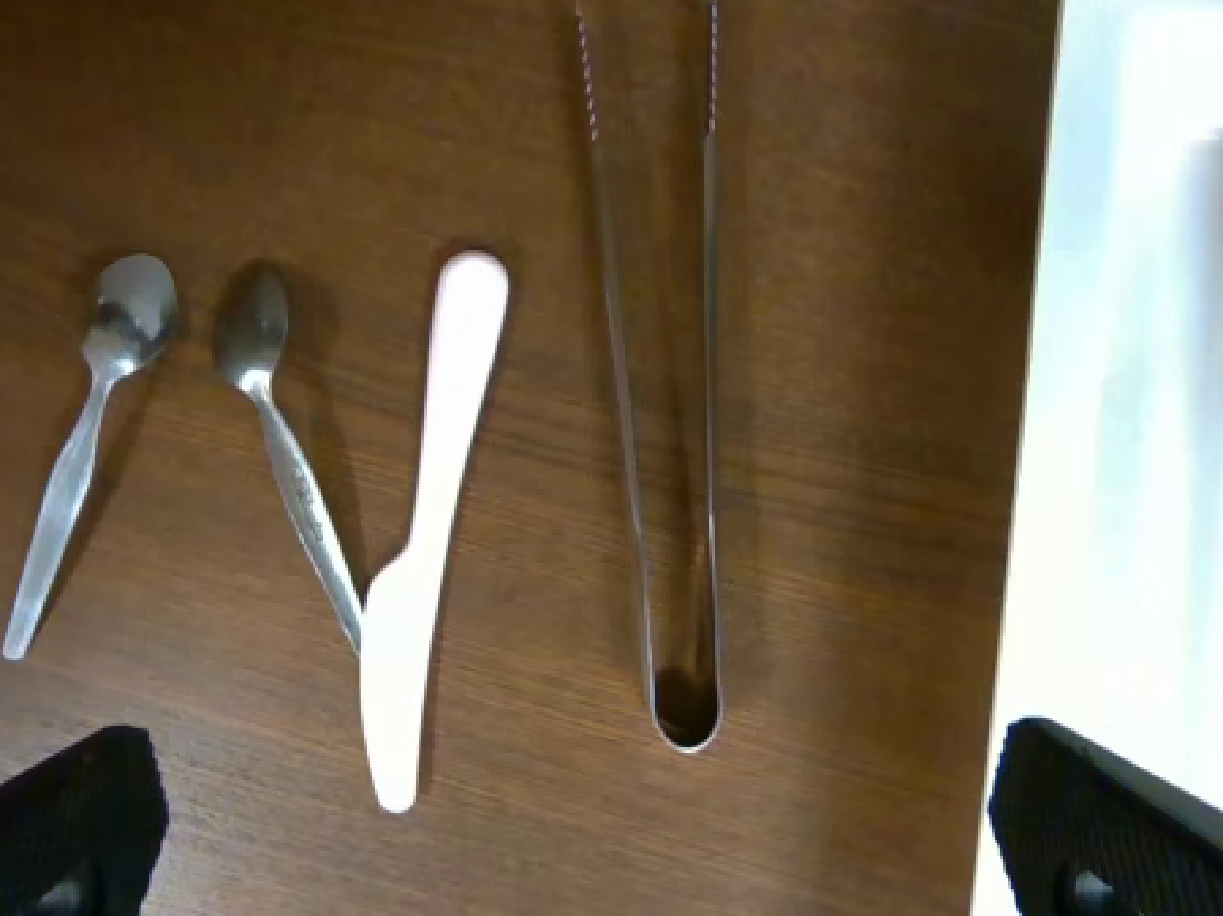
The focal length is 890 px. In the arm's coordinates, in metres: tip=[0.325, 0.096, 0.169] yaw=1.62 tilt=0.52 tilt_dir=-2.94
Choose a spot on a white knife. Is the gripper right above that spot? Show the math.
White knife: at (403, 593)
Where the gripper would land: (630, 601)
Offset right in the image ~ -0.071 m
Offset up in the image ~ 0.001 m
Image right, in the arm's axes = (cos(yaw), sin(yaw)) = (cos(1.62), sin(1.62)) = (-0.049, 0.999)
Image up, in the arm's axes = (-sin(yaw), cos(yaw)) = (-0.999, -0.049)
Move = offset right * image right + offset up * image up = -0.071 * (-0.049, 0.999) + 0.001 * (-0.999, -0.049) = (0.002, -0.071) m
Target = tip + move = (0.325, 0.096) + (0.002, -0.071) = (0.327, 0.025) m
Distance to move = sqrt(0.002**2 + (-0.071)**2) = 0.071 m
Lined up (within 0.02 m)? 0.071 >= 0.02, so no
